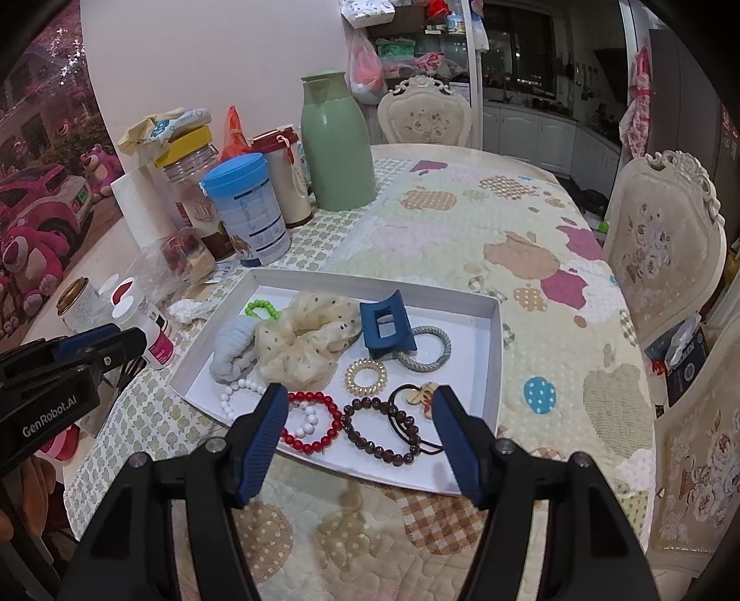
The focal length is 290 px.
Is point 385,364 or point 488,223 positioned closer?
point 385,364

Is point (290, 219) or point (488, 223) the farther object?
point (290, 219)

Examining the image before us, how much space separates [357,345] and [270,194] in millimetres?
270

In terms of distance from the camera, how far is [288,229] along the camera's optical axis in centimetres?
51.4

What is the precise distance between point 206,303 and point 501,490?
0.42 m

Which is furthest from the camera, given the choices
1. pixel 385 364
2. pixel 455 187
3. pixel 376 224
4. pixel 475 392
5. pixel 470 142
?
pixel 470 142

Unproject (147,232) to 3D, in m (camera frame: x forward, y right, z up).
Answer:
(0.397, -0.382, 0.152)

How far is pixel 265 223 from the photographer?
0.40 m

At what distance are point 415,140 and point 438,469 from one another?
4.761 ft

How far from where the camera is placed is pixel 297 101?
76.7cm

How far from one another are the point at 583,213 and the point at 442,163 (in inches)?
68.38

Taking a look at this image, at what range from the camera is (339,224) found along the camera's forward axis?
492 millimetres

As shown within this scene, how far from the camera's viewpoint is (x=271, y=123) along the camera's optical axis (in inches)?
27.32

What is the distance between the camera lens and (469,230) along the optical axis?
1.405 ft

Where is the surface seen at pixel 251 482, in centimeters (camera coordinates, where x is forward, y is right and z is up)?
(7.4, -3.4, -5.3)

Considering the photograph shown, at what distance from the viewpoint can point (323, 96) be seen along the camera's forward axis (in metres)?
0.38

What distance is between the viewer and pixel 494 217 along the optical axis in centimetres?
44.9

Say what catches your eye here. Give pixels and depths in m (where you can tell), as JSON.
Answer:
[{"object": "dark brown bead bracelet", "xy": [379, 430]}, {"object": "grey hair tie", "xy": [428, 352]}, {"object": "red bead bracelet", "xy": [319, 423]}, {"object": "green bead bracelet", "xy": [262, 309]}, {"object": "cream dotted scrunchie", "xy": [305, 342], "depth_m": 0.283}, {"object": "charm", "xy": [425, 397]}]
